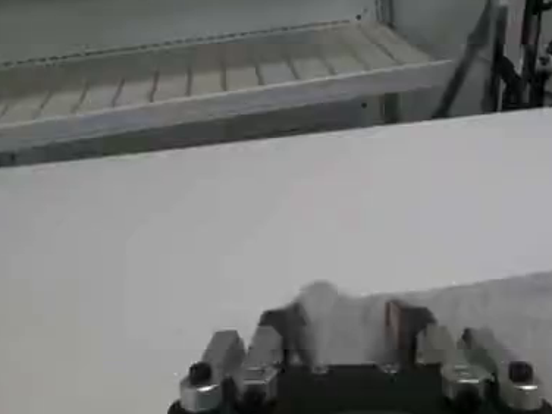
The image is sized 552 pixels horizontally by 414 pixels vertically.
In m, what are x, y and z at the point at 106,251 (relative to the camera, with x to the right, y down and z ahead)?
(-0.104, 0.028, 0.309)

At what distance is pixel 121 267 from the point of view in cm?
29.2

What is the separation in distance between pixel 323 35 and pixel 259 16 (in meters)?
0.161

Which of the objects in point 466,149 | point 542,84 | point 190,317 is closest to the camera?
point 190,317

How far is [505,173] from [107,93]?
2.263 feet

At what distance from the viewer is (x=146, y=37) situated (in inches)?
41.53

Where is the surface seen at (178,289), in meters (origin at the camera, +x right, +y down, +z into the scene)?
(-0.052, 0.045, 0.268)

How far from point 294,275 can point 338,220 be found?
0.057 m

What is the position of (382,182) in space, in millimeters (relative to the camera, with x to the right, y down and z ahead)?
(76, -17, 341)

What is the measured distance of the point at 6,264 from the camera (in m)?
0.309

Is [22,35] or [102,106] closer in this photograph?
[102,106]

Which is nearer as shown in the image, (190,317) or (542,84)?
(190,317)

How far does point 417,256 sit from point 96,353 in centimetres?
17.1

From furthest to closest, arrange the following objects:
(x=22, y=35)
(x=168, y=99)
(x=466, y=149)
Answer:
(x=22, y=35), (x=168, y=99), (x=466, y=149)

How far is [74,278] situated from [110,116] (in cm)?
49.6

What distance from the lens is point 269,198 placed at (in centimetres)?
34.0

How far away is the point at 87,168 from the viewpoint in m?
0.418

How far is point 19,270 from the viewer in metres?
0.301

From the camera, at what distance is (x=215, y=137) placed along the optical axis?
112.8 centimetres

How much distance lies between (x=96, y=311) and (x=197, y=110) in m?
0.523

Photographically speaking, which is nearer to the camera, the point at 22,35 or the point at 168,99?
the point at 168,99

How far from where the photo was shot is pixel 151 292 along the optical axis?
0.268 meters

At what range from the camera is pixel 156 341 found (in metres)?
0.238
